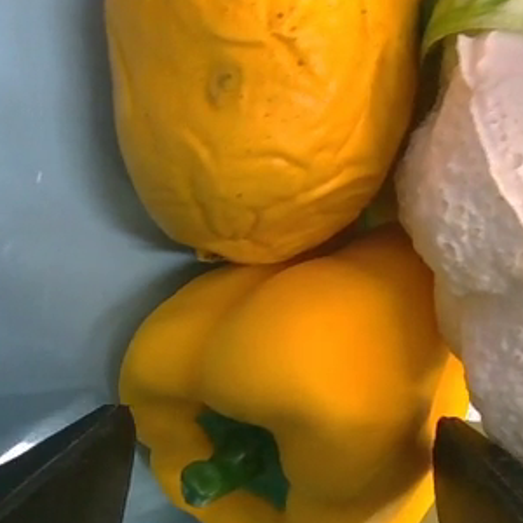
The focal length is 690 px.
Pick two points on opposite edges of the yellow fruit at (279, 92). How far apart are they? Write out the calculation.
Real size ≈ 5.4 cm
Endpoints: (114, 92), (414, 92)
Apparent size = 414 - 114 = 300 px
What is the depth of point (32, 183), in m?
0.13
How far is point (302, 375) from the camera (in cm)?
11.9
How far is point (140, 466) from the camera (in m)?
0.18
